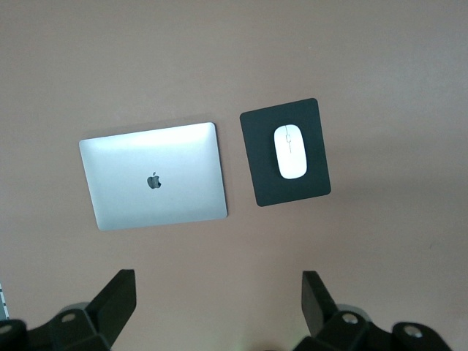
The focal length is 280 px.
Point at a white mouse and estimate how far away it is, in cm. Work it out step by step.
Location: (288, 137)
Edge pixels: (285, 125), (295, 178)
Apparent span = √((295 - 285)² + (178 - 125)²) = 54 px
Actual span ≈ 11.2 cm
Depth = focal length · actual span / apparent span = 280 · 11.2 / 54 = 58.1 cm
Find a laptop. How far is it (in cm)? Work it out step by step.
Location: (158, 177)
Edge pixels: (89, 187), (220, 169)
Apparent span = √((220 - 89)² + (187 - 169)²) = 132 px
Actual span ≈ 30.4 cm
Depth = focal length · actual span / apparent span = 280 · 30.4 / 132 = 64.5 cm
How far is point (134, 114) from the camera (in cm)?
61.3
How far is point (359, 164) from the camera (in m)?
0.607
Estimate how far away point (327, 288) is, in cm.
66.3
